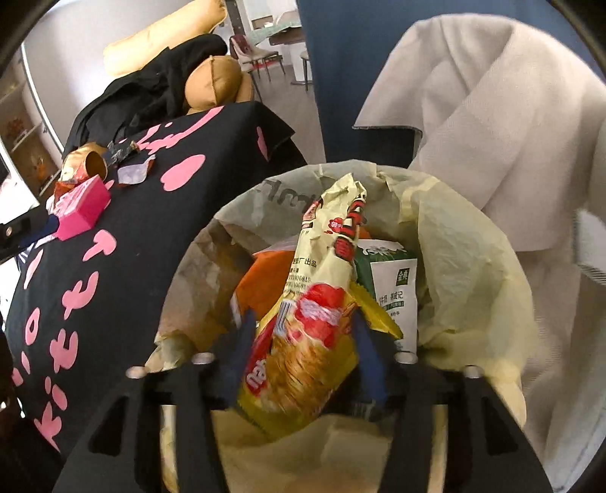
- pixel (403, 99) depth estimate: 10.4 in
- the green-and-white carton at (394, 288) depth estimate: 5.6 in
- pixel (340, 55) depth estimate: 10.0 in
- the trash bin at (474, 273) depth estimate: 4.5 in
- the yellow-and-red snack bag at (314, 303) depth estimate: 4.0 in
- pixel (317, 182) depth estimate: 7.3 in
